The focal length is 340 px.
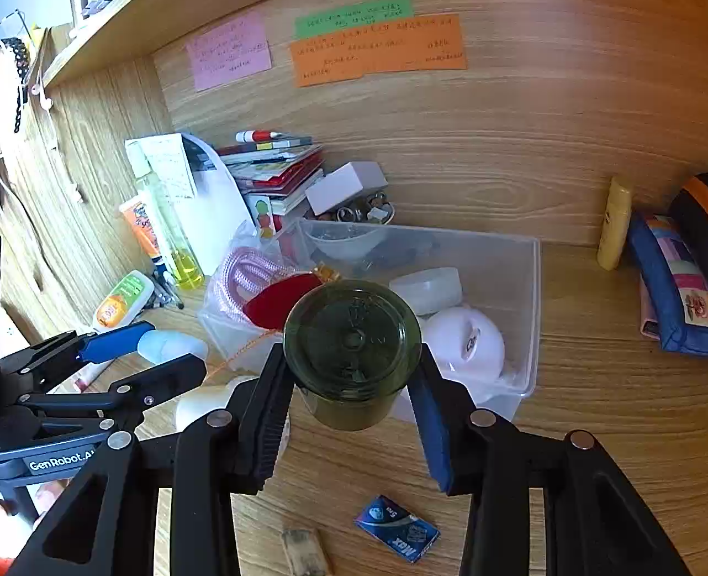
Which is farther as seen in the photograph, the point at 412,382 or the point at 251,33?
the point at 251,33

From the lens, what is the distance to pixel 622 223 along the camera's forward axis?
269 mm

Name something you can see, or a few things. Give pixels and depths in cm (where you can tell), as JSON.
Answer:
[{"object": "blue pouch", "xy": [690, 289]}, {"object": "small blue packet", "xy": [397, 530], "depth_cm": 17.1}, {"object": "worn eraser", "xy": [306, 555], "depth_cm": 16.2}, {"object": "dark green jar", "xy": [353, 350], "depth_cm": 10.4}]

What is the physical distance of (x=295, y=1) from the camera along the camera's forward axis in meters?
0.295

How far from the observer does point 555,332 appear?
0.274 metres

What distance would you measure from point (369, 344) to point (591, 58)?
36.5 centimetres

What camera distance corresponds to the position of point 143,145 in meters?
0.331

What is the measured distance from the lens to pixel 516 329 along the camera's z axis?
0.946 ft

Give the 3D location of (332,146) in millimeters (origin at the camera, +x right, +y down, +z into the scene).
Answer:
(-27, -182, 415)

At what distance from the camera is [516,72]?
274 millimetres

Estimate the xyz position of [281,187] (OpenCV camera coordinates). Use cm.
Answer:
(-7.8, -10.9, 35.5)

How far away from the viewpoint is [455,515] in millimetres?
177

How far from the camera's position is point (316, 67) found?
0.351 meters

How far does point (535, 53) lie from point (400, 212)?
263mm

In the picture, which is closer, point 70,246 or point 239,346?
point 239,346

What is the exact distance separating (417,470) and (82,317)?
0.473 metres

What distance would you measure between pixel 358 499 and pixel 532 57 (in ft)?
1.383

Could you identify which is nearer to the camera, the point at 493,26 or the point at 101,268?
the point at 493,26
